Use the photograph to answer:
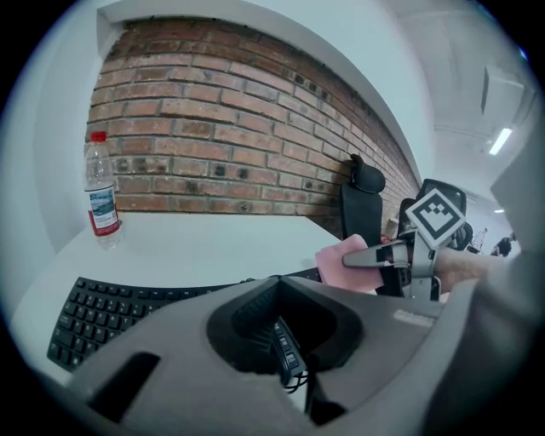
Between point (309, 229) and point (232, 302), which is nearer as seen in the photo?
point (232, 302)

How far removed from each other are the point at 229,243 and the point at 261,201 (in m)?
0.24

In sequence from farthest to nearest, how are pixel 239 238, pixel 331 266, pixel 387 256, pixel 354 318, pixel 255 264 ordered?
pixel 239 238 → pixel 255 264 → pixel 331 266 → pixel 387 256 → pixel 354 318

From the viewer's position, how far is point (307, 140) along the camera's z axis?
46.6 cm

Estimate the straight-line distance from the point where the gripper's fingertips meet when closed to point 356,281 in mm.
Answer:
152

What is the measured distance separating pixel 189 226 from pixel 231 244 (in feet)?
0.47

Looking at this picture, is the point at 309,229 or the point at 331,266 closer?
the point at 331,266

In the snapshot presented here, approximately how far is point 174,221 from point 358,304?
0.43m

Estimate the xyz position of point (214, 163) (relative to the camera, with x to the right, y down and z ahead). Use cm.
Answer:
(-19.3, -16.8, 36.5)

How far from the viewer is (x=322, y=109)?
43.3 cm

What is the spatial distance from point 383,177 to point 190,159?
918 mm

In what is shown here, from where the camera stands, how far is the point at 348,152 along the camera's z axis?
0.58 metres

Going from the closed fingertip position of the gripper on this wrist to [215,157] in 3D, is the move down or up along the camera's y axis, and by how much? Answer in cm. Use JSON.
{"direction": "up", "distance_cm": 23.9}

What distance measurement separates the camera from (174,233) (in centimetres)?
27.1

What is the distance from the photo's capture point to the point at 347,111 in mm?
483

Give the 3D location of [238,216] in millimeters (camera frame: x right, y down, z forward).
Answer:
(-134, -2, 449)

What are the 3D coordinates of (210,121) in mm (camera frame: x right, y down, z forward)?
(-195, -289, 309)

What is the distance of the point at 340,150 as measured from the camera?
1.812 ft

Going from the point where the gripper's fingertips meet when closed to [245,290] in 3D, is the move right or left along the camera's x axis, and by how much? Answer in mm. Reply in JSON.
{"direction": "left", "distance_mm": 28}

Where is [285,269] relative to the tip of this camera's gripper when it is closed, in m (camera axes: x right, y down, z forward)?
(0.013, 0.054, 0.141)

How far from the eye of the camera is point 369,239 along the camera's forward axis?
21.79 inches

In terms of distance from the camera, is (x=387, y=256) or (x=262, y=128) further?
(x=262, y=128)

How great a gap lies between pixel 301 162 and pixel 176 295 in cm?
53.9

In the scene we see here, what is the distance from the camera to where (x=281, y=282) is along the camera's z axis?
100mm

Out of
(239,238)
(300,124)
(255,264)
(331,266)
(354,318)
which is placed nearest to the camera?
(354,318)

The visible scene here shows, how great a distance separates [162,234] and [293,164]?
485 millimetres

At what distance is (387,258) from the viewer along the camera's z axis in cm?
14.2
